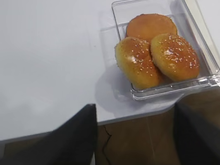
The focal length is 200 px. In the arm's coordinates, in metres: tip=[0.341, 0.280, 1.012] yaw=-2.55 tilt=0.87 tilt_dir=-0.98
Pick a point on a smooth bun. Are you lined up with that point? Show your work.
Smooth bun: at (151, 25)
Where the gripper would land, going straight down: (132, 163)
Gap right in the picture ~ 0.036 m
Gap up in the picture ~ 0.224 m
Picture right, in the arm's axes = (cos(yaw), sin(yaw)) = (cos(-2.55), sin(-2.55)) = (-0.830, -0.558)
Picture up, in the arm's axes = (-sin(yaw), cos(yaw)) = (0.558, -0.830)
Move = gap right * picture right + gap up * picture up = 0.036 * (-0.830, -0.558) + 0.224 * (0.558, -0.830) = (0.095, -0.206) m
Goal = tip + move = (0.341, 0.280) + (0.095, -0.206) = (0.436, 0.074) m
Distance to move = sqrt(0.095**2 + (-0.206)**2) = 0.227 m
Lined up (within 0.02 m)? 0.227 >= 0.02, so no
